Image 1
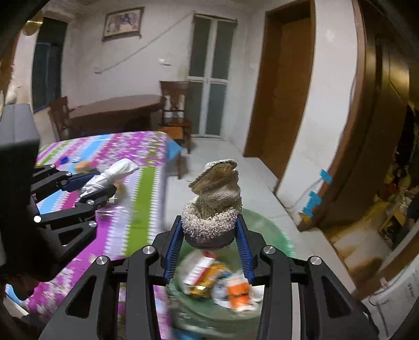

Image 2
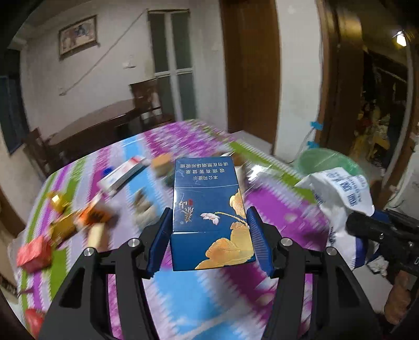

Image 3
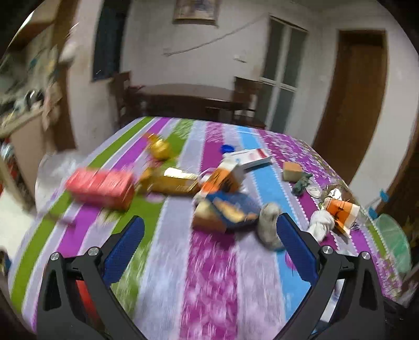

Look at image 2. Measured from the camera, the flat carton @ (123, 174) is 0.35 m away.
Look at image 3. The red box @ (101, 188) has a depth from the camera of 0.21 m.
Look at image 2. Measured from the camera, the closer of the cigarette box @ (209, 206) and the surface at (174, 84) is the cigarette box @ (209, 206).
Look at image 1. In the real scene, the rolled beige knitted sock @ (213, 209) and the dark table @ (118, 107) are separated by 1.48 m, point to point.
